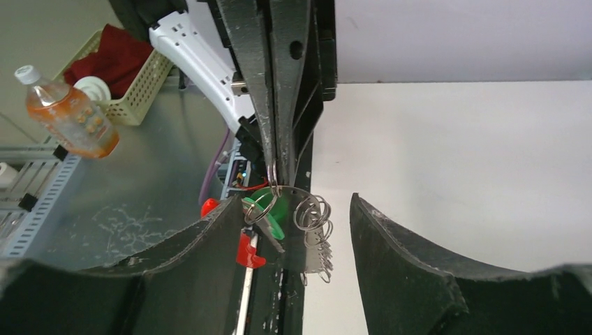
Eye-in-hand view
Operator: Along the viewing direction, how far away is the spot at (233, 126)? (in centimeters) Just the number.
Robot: 47.2
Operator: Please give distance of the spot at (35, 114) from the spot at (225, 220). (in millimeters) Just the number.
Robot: 613
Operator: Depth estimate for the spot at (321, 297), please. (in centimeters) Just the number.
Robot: 45.0
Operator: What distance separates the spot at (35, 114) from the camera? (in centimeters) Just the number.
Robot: 52.7
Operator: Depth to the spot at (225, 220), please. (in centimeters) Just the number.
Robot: 11.4
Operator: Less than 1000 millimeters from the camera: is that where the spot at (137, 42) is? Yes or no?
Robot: yes
